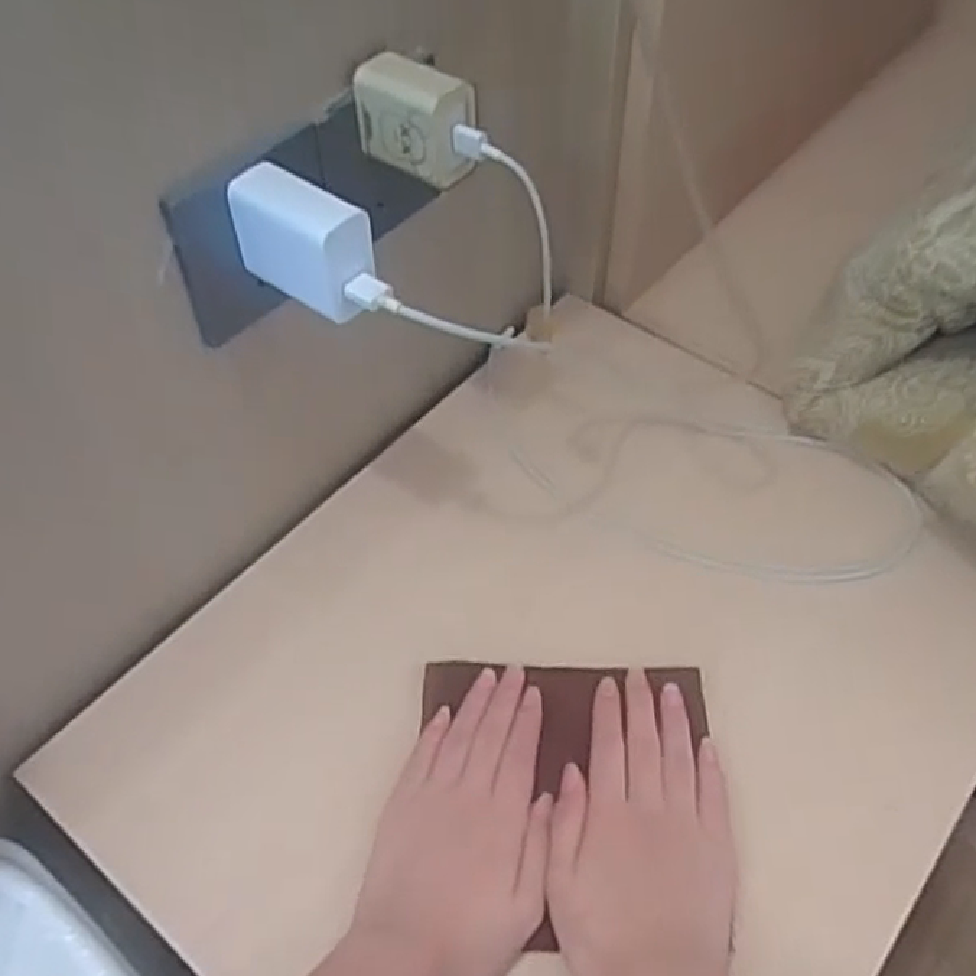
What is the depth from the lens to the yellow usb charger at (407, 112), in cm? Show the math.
Edge pixels: (358, 66), (472, 169)
True size across the line of sight: about 7.5 cm
Apparent size = sqrt((472 - 358)^2 + (169 - 66)^2) = 154 px
Focal length: about 940 px
Depth = focal length * true size / apparent size = 940 * 7.5 / 154 = 45.8 cm
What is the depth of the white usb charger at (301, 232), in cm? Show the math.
Edge pixels: (226, 195), (375, 275)
True size across the line of sight: about 7.8 cm
Apparent size = sqrt((375 - 226)^2 + (275 - 195)^2) = 169 px
Depth = focal length * true size / apparent size = 940 * 7.8 / 169 = 43.4 cm
